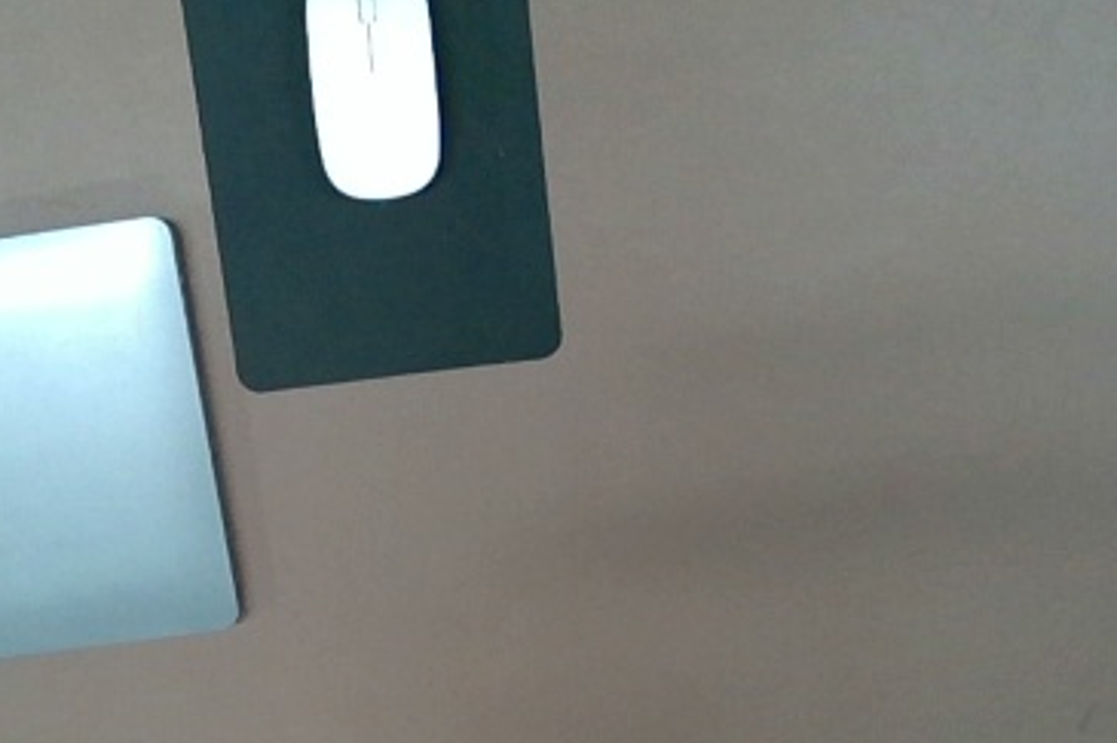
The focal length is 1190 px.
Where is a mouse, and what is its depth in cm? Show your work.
Position in the image: (374, 71)
Endpoints: (310, 81), (432, 69)
Apparent size = √((432 - 310)² + (81 - 69)²) = 123 px
Real size ≈ 5.7 cm
Distance from the camera = focal length × real size / apparent size = 1190 × 5.7 / 123 = 55.1 cm
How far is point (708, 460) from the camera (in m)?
0.61
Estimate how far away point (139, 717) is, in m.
0.64
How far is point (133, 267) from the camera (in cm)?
58.1
